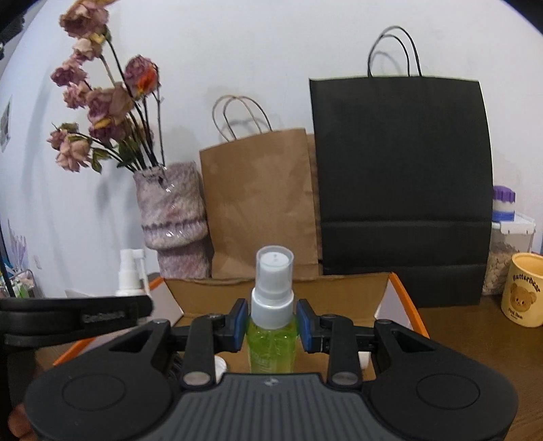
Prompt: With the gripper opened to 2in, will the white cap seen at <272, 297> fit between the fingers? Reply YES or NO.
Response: YES

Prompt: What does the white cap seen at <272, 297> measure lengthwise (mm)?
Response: About 41mm, I think.

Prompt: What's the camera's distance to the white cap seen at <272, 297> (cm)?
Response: Around 11.4cm.

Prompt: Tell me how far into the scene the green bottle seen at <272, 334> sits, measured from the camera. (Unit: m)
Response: About 0.120m from the camera.

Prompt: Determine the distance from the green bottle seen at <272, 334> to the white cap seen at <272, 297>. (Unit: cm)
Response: approx 2.1cm

